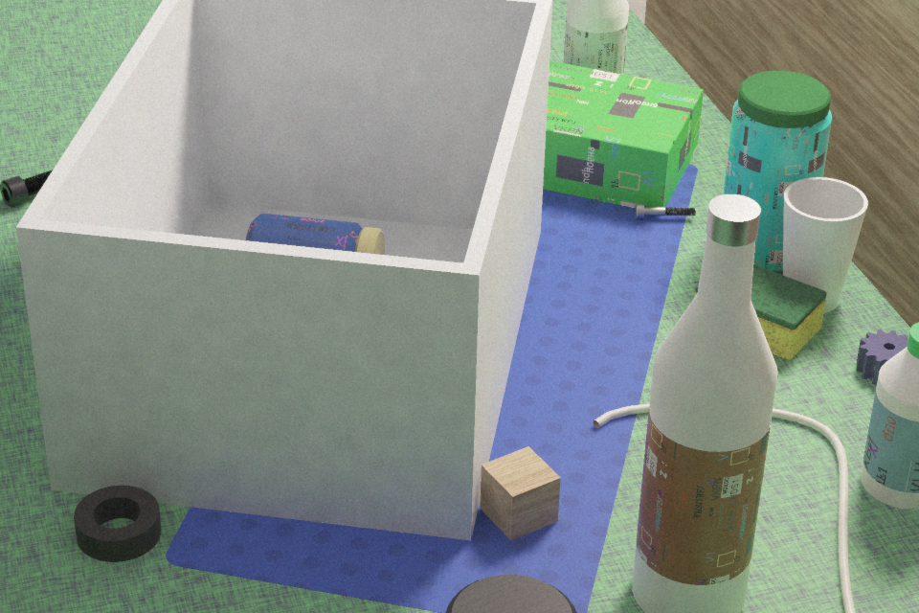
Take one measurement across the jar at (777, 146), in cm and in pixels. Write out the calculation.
Actual size ≈ 16.2 cm
Edge pixels: (760, 266), (788, 71)
Size in pixels = √((788 − 760)² + (266 − 71)²) = 197 px
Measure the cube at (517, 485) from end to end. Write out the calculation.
Actual size ≈ 5.5 cm
Edge pixels: (505, 456), (535, 530)
Size in pixels = √((535 − 505)² + (530 − 456)²) = 80 px
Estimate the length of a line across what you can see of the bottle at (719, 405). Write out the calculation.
Actual size ≈ 7.4 cm
Edge pixels: (650, 399), (771, 411)
Size in pixels = √((771 − 650)² + (411 − 399)²) = 122 px
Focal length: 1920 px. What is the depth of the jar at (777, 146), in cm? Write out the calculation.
Distance = focal length × actual size / size in pixels = 1920 × 16.2 / 197 = 157.9 cm
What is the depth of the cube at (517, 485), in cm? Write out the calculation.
Distance = focal length × actual size / size in pixels = 1920 × 5.5 / 80 = 132.0 cm
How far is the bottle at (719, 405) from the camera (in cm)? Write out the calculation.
Distance = focal length × actual size / size in pixels = 1920 × 7.4 / 122 = 116.5 cm
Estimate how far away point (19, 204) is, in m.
1.66
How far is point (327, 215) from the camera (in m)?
1.65
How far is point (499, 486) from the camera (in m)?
1.31
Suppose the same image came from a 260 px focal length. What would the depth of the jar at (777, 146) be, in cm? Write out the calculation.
Distance = focal length × actual size / size in pixels = 260 × 16.2 / 197 = 21.4 cm
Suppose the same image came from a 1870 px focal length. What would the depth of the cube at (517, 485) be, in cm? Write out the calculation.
Distance = focal length × actual size / size in pixels = 1870 × 5.5 / 80 = 128.6 cm
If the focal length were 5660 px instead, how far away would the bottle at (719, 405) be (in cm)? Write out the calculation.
Distance = focal length × actual size / size in pixels = 5660 × 7.4 / 122 = 343.3 cm
